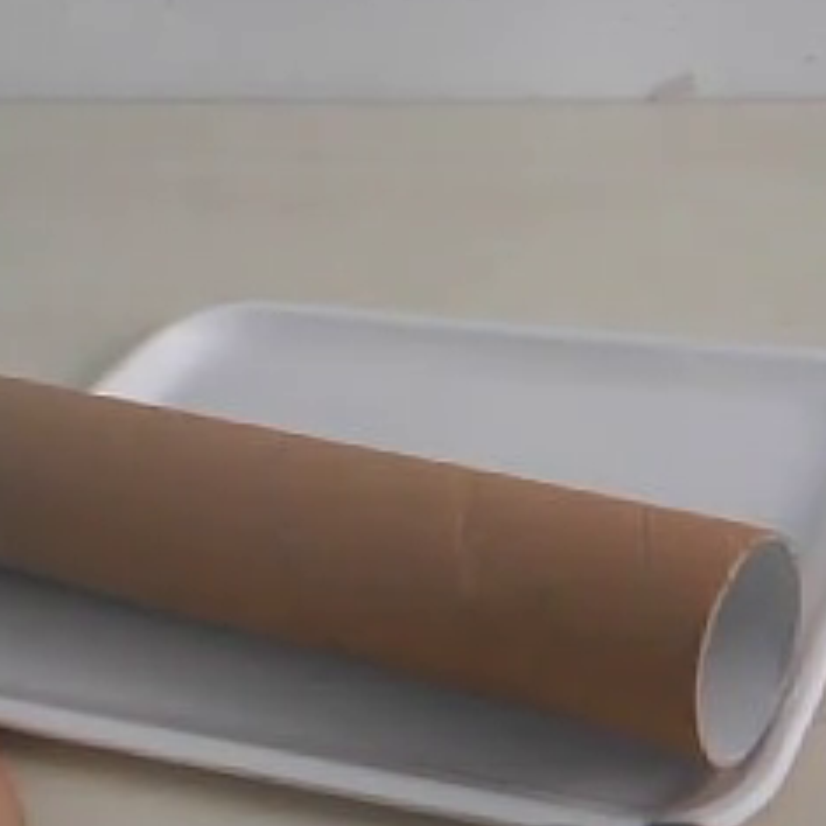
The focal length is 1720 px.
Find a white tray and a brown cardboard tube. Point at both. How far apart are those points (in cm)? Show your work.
White tray: at (785, 439), depth ≈ 49.3 cm
Brown cardboard tube: at (638, 617), depth ≈ 35.4 cm
Difference in the image plane ≈ 5.9 cm
Depth difference = 49.3 − 35.4 = 13.9 cm
Total distance = √(difference in the image plane² + depth difference²) = √(5.9² + 13.9²) = 15.1 cm
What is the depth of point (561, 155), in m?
0.69
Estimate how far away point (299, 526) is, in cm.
39.6
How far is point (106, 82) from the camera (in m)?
0.80
